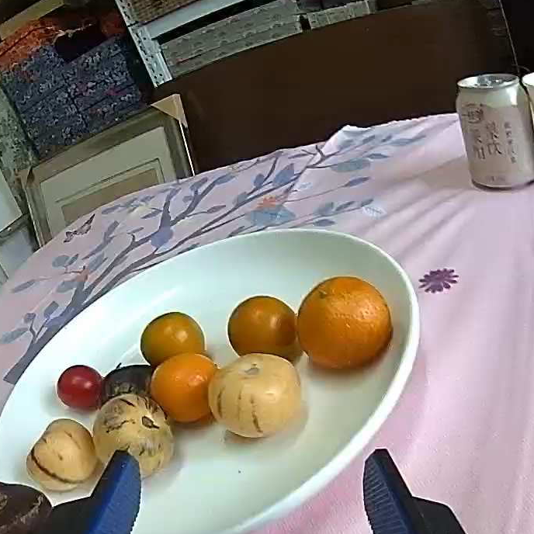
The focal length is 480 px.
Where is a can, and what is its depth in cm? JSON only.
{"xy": [494, 109], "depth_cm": 31.0}
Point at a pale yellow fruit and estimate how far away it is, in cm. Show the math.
Position in the image: (257, 393)
Edges: (209, 396), (300, 396)
Apparent size = 300 − 209 = 91 px
True size ≈ 4.2 cm
Distance = focal length × true size ÷ apparent size = 480 × 4.2 ÷ 91 = 22.2 cm
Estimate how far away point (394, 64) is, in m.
0.964
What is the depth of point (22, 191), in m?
1.492
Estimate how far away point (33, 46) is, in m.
1.273
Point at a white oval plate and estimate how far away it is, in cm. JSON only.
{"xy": [222, 487], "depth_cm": 21.2}
